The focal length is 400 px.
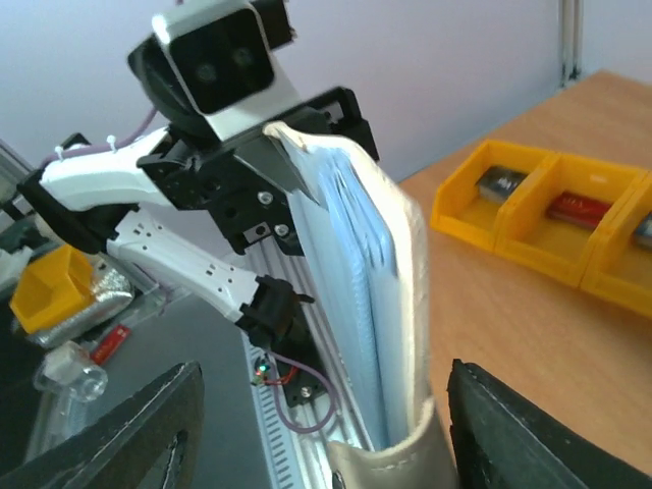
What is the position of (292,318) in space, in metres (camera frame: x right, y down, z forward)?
(-0.045, 0.114, 0.595)

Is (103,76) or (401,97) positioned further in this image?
(401,97)

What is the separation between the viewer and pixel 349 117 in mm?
220

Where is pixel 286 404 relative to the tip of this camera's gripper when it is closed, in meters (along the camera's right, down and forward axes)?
(-0.054, 0.205, 0.489)

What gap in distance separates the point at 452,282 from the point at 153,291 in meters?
0.629

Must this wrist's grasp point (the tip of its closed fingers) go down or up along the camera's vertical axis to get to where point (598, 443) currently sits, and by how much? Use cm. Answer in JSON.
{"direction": "down", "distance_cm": 17.9}

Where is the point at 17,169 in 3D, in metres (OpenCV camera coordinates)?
(-0.489, -0.115, 0.635)

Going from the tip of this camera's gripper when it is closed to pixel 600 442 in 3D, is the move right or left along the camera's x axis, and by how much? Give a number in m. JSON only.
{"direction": "right", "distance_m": 0.291}

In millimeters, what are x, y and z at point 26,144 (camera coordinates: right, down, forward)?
(-472, -155, 630)

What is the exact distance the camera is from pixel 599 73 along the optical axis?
0.796 meters

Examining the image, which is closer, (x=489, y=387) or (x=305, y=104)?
(x=489, y=387)

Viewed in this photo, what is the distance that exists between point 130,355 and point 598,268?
0.811 m

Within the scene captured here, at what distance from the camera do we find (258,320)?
536 millimetres

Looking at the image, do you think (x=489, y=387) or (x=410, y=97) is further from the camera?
(x=410, y=97)

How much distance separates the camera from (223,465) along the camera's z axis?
1.851ft

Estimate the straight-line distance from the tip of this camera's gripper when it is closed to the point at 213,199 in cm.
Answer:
13.9

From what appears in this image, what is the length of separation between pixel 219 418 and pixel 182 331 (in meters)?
0.222

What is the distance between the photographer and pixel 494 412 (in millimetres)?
72

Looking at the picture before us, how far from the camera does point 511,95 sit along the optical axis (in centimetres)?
86.6

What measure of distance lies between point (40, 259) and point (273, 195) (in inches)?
36.11

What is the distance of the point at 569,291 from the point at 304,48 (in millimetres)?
555

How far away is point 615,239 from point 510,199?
0.138 meters

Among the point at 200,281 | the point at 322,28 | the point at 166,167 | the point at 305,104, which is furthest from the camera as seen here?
the point at 322,28

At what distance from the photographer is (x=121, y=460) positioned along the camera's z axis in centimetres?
6.1

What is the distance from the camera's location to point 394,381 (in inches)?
3.28

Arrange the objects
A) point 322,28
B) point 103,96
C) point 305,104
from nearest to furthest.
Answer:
point 305,104 < point 103,96 < point 322,28

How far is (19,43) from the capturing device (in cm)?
55.1
